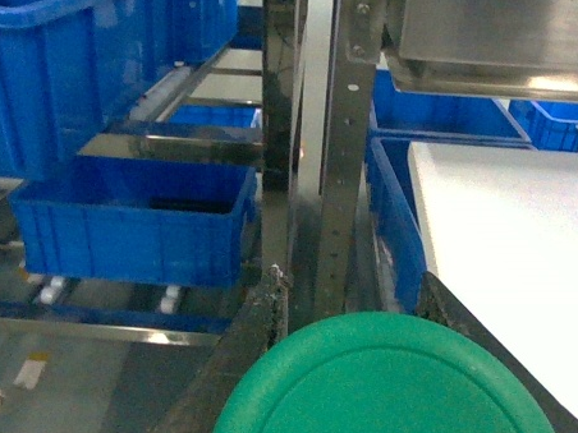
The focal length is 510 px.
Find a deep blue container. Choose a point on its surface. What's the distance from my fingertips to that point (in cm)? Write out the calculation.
Where the fingertips would meet: at (348, 286), depth ≈ 10.1 cm
Deep blue container: at (83, 240), depth ≈ 95.0 cm
Forward = object depth - fingertip depth = 95.0 - 10.1 = 84.9 cm
Right of the fingertips ≈ -41.6 cm
Down from the fingertips ≈ 10.8 cm
Distance = sqrt(forward^2 + right^2 + down^2) = sqrt(84.9^2 + (-41.6)^2 + 10.8^2) = 95.2 cm
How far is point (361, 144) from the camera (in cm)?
68.5
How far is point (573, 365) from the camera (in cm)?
35.8
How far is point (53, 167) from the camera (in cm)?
52.5
